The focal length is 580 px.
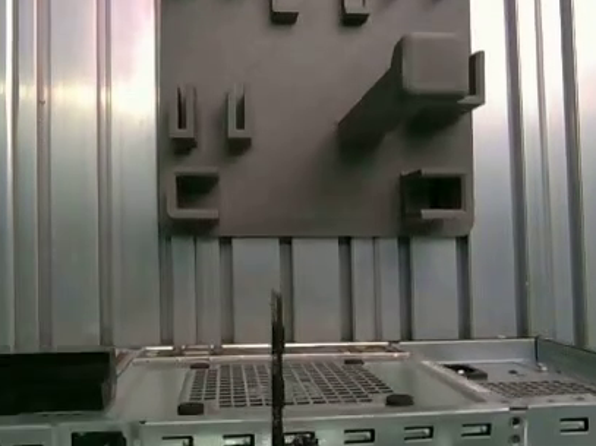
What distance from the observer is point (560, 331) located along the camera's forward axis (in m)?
0.402

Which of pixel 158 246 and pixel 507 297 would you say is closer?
pixel 158 246

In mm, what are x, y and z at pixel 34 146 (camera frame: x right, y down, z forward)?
(-173, -50, 367)

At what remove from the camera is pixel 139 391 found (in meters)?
0.249

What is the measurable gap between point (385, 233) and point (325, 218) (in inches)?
1.60

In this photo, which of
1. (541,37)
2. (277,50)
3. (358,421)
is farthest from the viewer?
(541,37)

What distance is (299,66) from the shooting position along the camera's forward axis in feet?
1.261

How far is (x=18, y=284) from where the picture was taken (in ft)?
1.181

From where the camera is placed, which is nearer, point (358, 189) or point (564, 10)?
point (358, 189)

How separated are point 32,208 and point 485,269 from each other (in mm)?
302

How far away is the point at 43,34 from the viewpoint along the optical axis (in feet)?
1.217

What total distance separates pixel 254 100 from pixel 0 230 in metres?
0.186

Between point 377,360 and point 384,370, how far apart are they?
0.026 m

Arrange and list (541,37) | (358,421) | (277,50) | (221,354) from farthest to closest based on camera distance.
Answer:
(541,37)
(277,50)
(221,354)
(358,421)

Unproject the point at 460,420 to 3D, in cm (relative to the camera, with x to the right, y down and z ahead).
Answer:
(6.0, 7.3, 21.8)

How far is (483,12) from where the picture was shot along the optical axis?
0.409m

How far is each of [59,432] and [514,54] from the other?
366 millimetres

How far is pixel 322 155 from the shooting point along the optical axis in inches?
15.13

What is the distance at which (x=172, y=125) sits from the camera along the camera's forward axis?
0.350m

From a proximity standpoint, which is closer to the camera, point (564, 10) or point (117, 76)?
point (117, 76)

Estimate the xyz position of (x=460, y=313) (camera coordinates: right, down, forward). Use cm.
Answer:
(10.7, 6.1, 39.7)

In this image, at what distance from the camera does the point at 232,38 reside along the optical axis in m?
0.380

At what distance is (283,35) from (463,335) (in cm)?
23.2
